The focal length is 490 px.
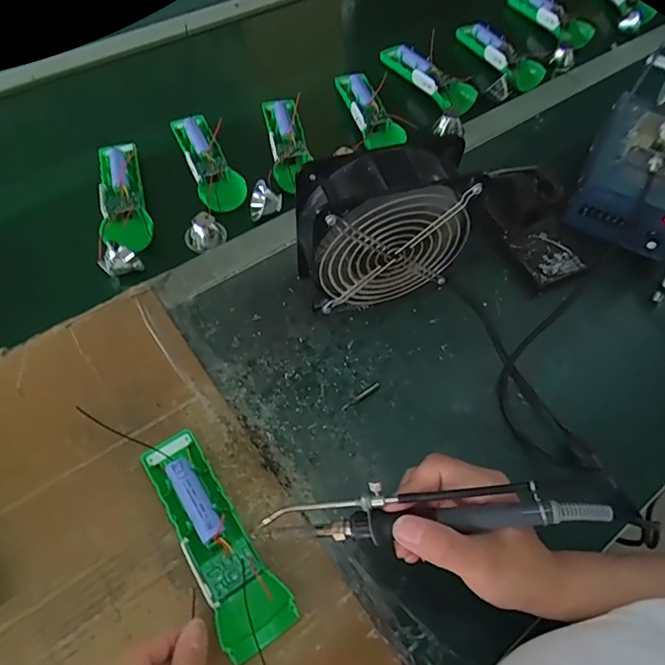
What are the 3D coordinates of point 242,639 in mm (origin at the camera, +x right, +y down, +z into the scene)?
(-58, 197, 313)

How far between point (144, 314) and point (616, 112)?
0.452m

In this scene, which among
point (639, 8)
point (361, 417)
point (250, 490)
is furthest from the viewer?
point (639, 8)

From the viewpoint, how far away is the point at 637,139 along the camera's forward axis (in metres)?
0.402

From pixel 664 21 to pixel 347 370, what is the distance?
510mm

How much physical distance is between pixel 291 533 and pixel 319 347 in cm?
18.3

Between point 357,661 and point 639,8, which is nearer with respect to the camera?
point 357,661

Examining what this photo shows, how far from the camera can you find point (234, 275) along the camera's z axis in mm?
478

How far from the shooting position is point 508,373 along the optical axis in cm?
44.5

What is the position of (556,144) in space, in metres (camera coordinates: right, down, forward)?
(0.221, -0.186, 0.482)

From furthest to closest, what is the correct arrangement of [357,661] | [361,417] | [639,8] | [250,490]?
[639,8], [361,417], [250,490], [357,661]

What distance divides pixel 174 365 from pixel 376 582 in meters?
0.240

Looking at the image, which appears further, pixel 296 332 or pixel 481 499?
pixel 296 332

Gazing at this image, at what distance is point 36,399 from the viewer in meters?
0.401

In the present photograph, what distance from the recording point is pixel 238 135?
21.06 inches

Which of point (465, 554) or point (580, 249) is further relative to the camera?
point (580, 249)

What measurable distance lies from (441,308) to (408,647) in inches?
11.16

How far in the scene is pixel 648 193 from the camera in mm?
416

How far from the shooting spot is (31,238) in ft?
1.447

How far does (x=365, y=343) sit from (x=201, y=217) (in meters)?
0.207

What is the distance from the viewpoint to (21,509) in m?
0.363

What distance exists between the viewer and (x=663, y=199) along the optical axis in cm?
41.3

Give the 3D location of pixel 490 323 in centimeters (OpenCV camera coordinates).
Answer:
(15.1, -0.9, 46.6)
